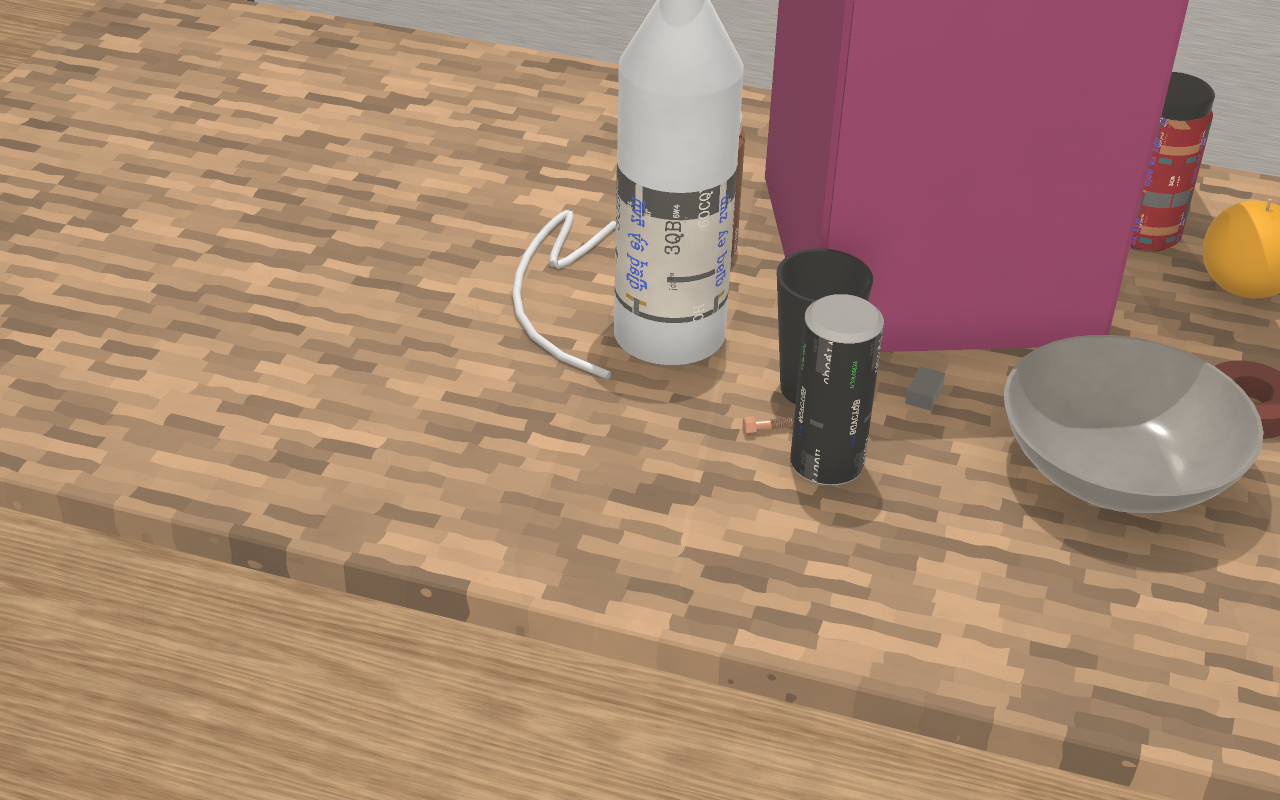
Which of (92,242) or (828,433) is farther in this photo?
(92,242)

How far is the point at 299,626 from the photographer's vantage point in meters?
2.366

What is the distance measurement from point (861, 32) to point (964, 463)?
12.41 inches

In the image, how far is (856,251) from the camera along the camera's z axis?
1.303m

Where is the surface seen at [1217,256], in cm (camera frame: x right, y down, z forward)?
(46.2, -11.5, 140.5)

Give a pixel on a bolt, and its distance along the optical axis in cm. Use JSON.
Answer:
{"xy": [764, 424], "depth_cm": 127.8}

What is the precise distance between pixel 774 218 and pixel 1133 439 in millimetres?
382

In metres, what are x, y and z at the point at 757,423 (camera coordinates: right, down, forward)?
(0.086, 0.017, 1.278)

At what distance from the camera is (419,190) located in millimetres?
1530

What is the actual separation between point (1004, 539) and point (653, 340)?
30.7cm

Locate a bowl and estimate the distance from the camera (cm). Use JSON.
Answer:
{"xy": [1131, 422], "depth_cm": 129.5}

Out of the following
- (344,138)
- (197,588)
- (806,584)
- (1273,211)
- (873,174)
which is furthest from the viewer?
(197,588)

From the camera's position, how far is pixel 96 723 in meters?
2.227

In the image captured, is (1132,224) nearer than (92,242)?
Yes

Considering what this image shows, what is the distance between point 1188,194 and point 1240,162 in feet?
1.586

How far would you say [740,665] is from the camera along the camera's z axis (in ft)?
3.651

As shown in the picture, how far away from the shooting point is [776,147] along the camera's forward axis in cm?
149.0

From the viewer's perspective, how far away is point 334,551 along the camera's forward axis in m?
1.177

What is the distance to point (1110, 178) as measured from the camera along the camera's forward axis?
1280 millimetres
